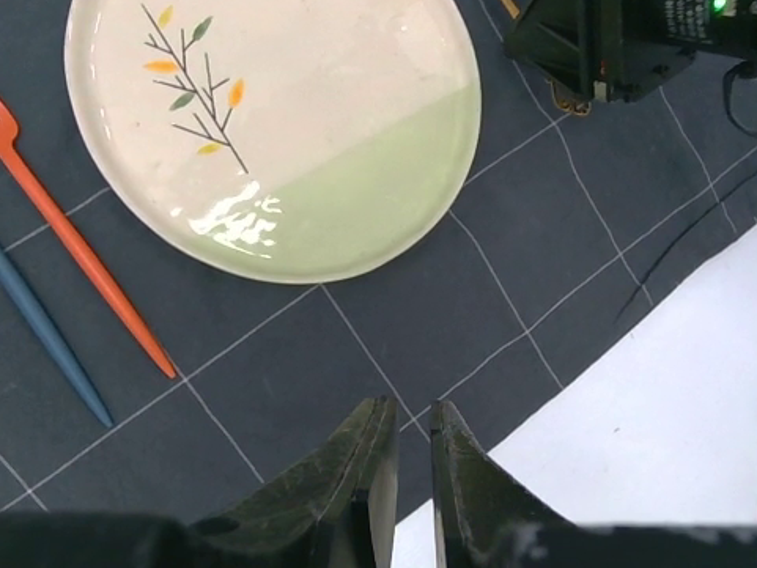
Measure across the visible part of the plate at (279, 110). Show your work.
Actual size ≈ 20.7 cm
Opposite edges: (77, 120), (479, 120)
Apparent size = 479 - 77 = 402 px
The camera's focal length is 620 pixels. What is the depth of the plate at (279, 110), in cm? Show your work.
Distance from the camera = focal length · actual size / apparent size = 620 · 20.7 / 402 = 31.9 cm
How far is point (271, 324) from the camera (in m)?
0.330
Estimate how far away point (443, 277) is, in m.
0.360
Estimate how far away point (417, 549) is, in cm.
36.4
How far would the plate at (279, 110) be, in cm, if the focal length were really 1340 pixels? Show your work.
Distance from the camera = focal length · actual size / apparent size = 1340 · 20.7 / 402 = 69.0 cm
